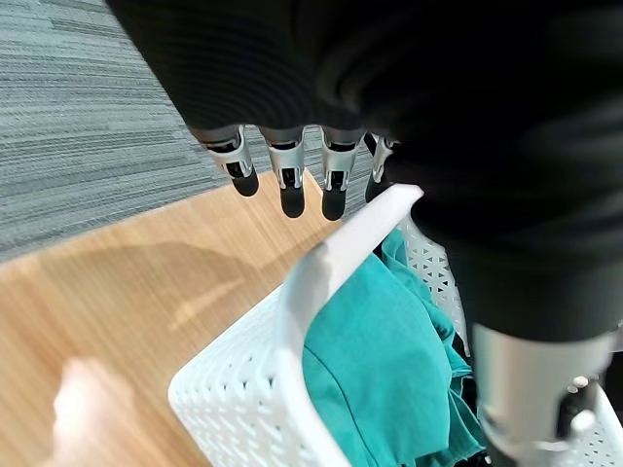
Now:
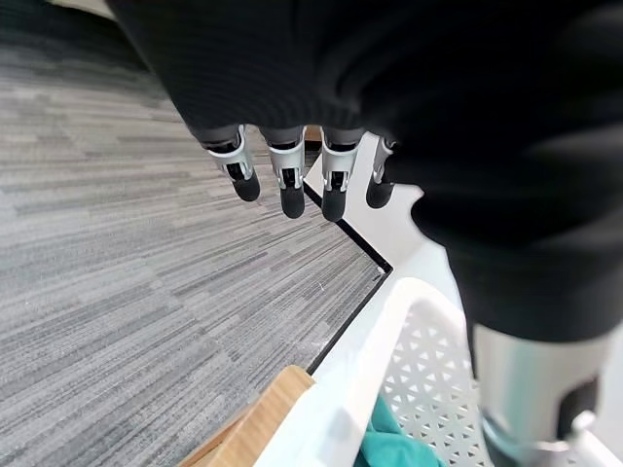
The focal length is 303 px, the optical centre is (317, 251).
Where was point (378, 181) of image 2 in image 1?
on the gripper
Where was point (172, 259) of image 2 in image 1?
hidden
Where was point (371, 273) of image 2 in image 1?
hidden
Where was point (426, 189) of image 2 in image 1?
on the gripper
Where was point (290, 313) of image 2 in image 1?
hidden
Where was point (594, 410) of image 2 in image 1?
on the gripper
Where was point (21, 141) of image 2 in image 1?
out of view
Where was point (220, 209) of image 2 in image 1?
hidden
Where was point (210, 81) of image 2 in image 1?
on the gripper
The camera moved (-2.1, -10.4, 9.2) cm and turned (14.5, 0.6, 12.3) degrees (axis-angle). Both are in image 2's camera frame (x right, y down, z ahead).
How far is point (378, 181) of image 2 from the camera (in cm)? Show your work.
In image 1: it moves with the camera, so can't triangulate
Estimated depth ≈ 16.3 cm
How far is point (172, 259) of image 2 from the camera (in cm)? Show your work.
In image 1: hidden, so can't triangulate
Estimated depth ≈ 71.0 cm
